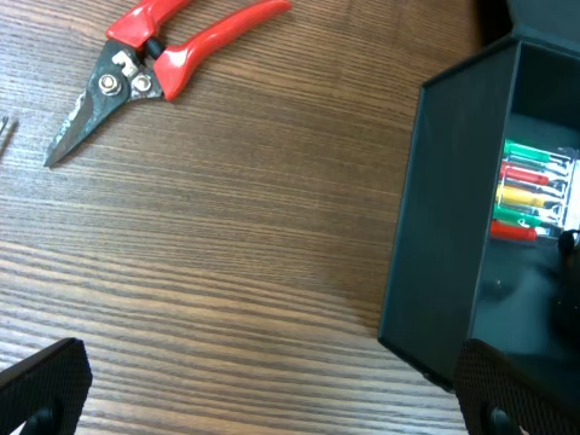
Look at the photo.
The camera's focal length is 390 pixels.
Query: When you look at this photo, can you tell me which of the two, the snips near column 160, row 61 or the spot at column 371, row 271, is positioned farther away from the camera that took it?
Result: spot at column 371, row 271
Query: When you look at this photo, can you tell me which of the two, the spot at column 276, row 380 or the spot at column 57, row 73, is positioned farther away from the camera that took it?
Result: spot at column 276, row 380
Query: When you look at this photo, can you tell me which of the two, the spot at column 439, row 380 or the spot at column 396, row 59, is positioned farther away from the camera that took it?
Result: spot at column 396, row 59
Query: Please report the distance between the lens and the spot at column 140, row 180. I need it in centimeters. Leave out the unit.
Result: 23.2
Query: Camera distance of the spot at column 561, row 81 in centimeters? Leave out the unit.
Result: 23.0
Query: What distance is there between the spot at column 57, row 73 and the spot at column 371, row 271 in centimeters? Leave out the unit.
Result: 23.0
